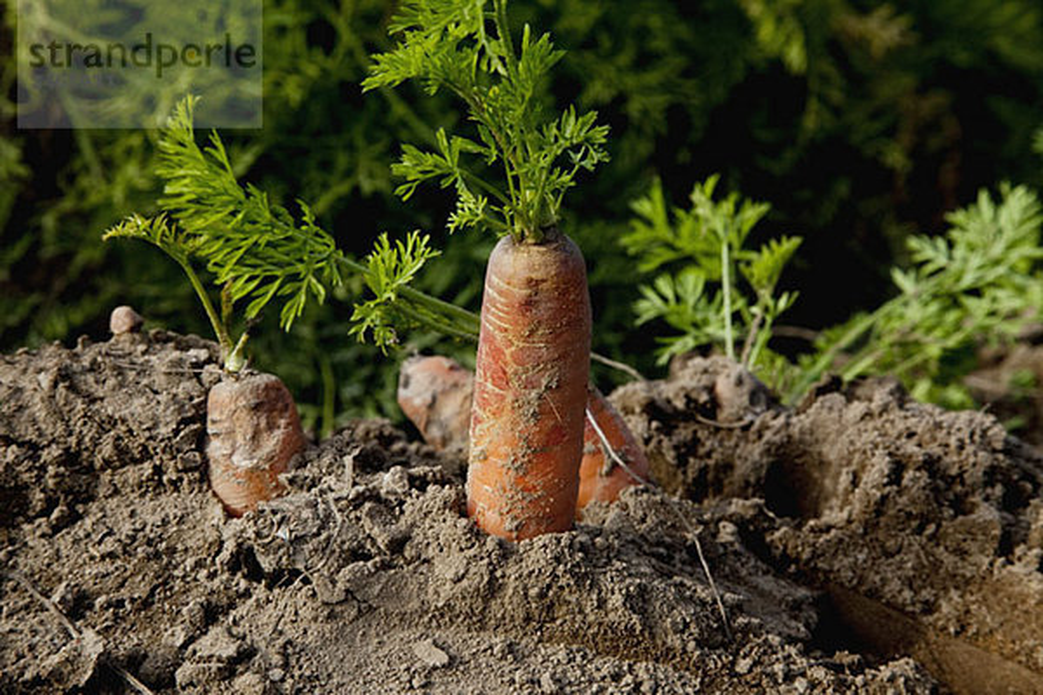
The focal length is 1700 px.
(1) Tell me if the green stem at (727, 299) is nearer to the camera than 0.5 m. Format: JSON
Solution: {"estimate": false}
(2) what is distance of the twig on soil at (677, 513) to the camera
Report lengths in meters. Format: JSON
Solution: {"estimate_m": 0.649}
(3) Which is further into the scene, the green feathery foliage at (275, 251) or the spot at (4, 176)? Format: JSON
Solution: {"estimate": "spot at (4, 176)"}
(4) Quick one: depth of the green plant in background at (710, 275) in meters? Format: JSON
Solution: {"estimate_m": 0.809}
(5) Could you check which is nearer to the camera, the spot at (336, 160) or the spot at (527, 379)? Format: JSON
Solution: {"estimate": "spot at (527, 379)"}
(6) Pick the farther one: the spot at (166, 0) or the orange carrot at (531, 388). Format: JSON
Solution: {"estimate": "spot at (166, 0)"}
